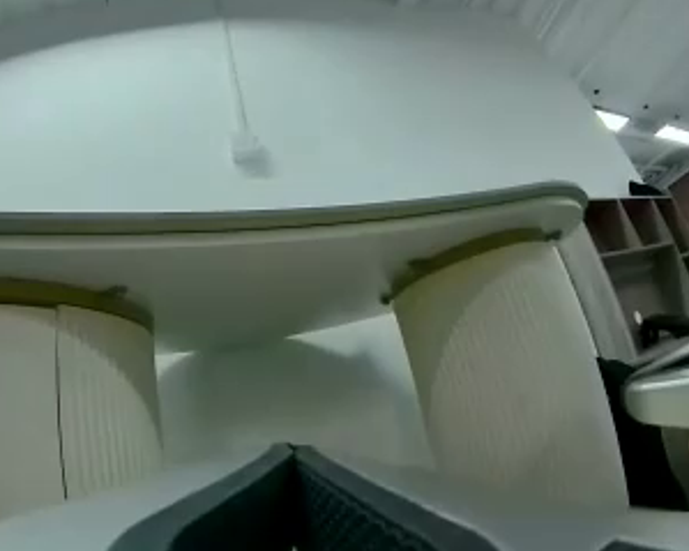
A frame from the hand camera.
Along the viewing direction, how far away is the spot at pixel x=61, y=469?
From the viewpoint of this photo, the spot at pixel x=61, y=469 is 22.2 centimeters away.
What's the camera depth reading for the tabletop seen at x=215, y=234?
The range from the camera to the tabletop seen at x=215, y=234 is 30.2 centimeters.
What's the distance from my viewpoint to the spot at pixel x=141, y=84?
The distance from the camera to the spot at pixel x=141, y=84 is 99.8 centimeters.
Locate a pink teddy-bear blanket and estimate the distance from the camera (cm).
I don't see the pink teddy-bear blanket anywhere in the frame.
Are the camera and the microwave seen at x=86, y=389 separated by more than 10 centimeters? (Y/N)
I can't tell, because I don't see any microwave.
